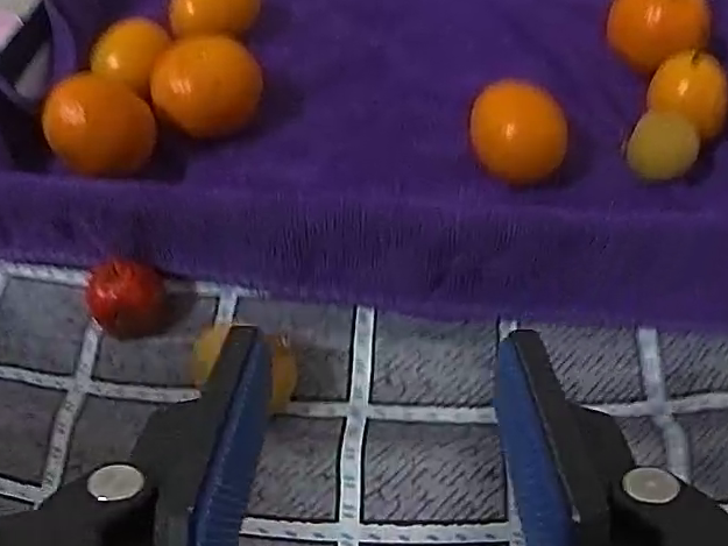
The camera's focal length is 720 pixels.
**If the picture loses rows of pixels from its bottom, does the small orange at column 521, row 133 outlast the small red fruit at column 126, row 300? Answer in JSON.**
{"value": "yes"}

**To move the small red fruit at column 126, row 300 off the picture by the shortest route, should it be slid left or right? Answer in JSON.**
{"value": "left"}

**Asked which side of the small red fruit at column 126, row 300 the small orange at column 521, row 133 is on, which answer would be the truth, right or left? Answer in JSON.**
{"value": "right"}

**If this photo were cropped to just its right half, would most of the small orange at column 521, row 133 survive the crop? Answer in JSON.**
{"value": "yes"}

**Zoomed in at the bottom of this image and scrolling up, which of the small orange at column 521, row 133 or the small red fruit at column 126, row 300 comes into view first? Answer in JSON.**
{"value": "the small red fruit"}

